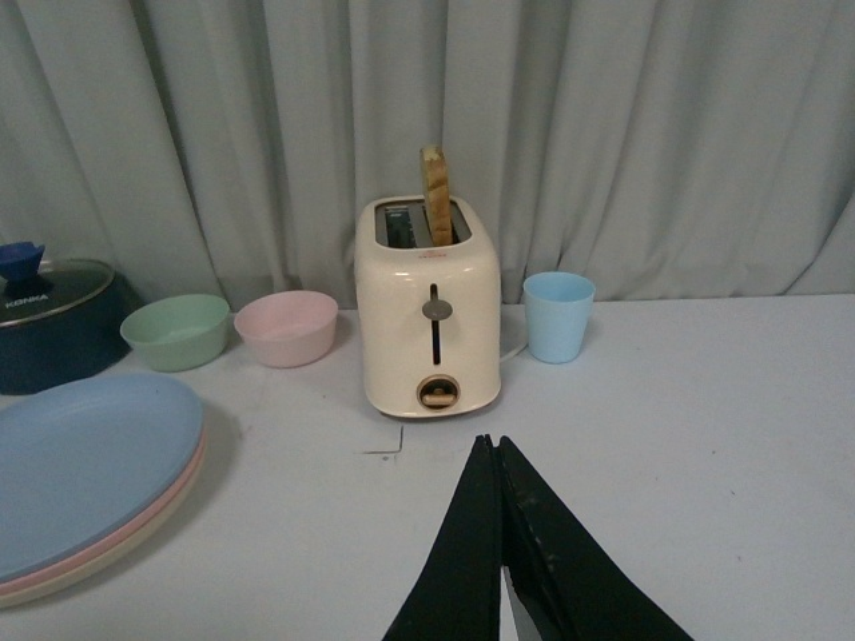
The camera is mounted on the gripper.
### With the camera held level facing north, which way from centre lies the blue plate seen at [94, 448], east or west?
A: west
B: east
A

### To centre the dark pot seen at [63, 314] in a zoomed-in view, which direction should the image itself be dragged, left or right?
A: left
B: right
B

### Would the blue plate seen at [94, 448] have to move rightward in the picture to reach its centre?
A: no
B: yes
B

